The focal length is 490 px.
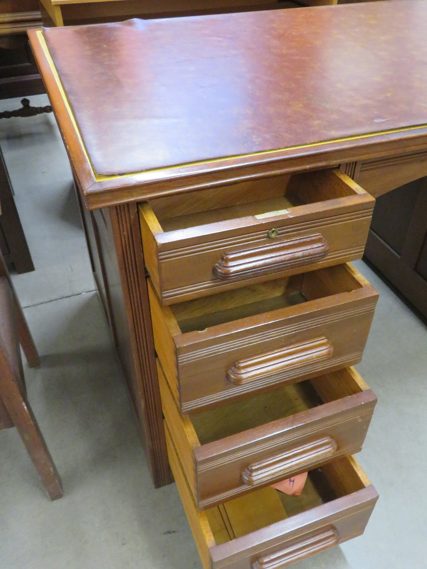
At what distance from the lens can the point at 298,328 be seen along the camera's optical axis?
2.43ft

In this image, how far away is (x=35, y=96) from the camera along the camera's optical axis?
3.05 meters

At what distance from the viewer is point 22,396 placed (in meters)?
0.93

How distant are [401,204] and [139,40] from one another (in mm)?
920

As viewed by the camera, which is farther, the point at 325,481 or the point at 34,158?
the point at 34,158

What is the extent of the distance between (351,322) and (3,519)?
0.89 m

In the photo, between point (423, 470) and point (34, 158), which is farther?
point (34, 158)

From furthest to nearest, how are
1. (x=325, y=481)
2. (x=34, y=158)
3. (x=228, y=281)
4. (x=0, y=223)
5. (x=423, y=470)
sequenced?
(x=34, y=158)
(x=0, y=223)
(x=423, y=470)
(x=325, y=481)
(x=228, y=281)

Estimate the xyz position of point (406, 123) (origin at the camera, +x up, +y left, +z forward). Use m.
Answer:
(0.26, -0.31, 0.80)

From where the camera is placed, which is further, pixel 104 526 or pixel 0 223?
pixel 0 223

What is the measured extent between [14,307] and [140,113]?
657mm

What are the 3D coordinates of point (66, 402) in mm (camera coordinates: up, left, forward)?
(-322, 398, 1344)

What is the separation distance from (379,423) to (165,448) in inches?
22.7

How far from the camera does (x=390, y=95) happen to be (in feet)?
2.92

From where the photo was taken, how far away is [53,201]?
2167 mm

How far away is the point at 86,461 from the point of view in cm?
120

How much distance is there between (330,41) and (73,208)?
53.2 inches

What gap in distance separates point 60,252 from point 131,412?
0.82 metres

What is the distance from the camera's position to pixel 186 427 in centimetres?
78

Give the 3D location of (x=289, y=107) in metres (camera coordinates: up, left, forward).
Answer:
(0.30, -0.13, 0.84)

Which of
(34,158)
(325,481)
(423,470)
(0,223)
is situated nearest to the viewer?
(325,481)

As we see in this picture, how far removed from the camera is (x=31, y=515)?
110 centimetres

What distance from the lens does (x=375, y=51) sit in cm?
109
